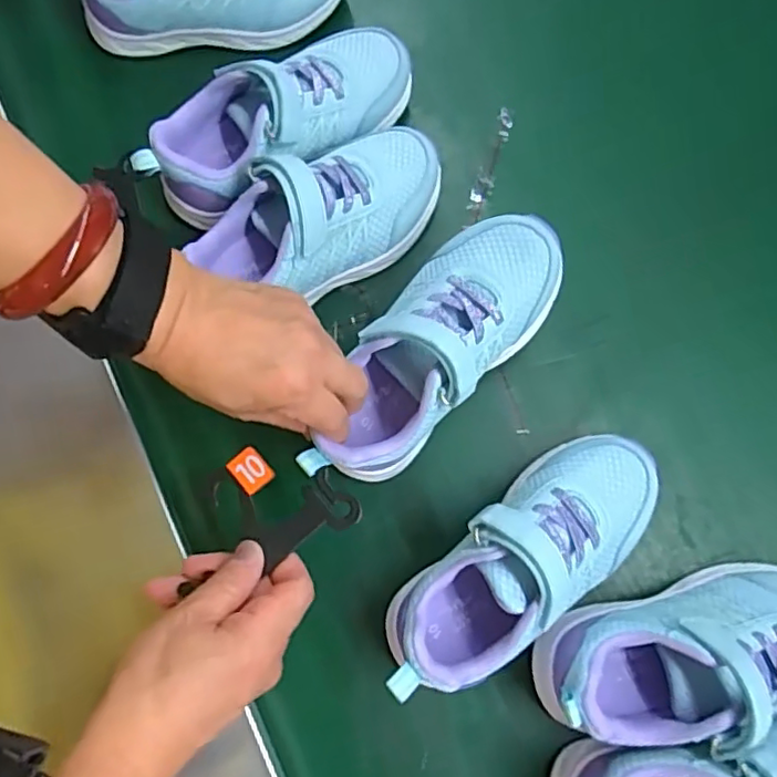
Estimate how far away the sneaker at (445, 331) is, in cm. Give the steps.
Edges: (549, 224), (306, 473)
Actual size across the view ≈ 20.1 cm
Apparent size = sqrt((549 - 306)^2 + (473 - 224)^2) = 348 px
Focal length ≈ 660 px
Depth = focal length * actual size / apparent size = 660 * 20.1 / 348 = 38.1 cm
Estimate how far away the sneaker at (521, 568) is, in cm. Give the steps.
Edges: (387, 689), (644, 448)
Actual size across the view ≈ 19.9 cm
Apparent size = sqrt((644 - 387)^2 + (689 - 448)^2) = 352 px
Depth = focal length * actual size / apparent size = 660 * 19.9 / 352 = 37.3 cm
